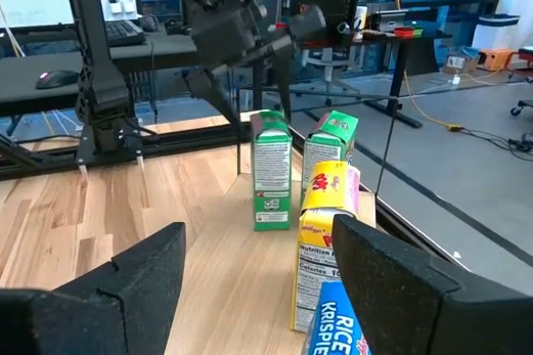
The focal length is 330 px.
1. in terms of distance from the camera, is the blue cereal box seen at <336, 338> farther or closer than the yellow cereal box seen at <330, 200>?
closer
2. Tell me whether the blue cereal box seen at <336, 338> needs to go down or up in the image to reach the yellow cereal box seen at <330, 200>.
up
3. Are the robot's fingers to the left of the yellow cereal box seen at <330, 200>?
yes
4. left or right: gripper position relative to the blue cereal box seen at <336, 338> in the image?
left
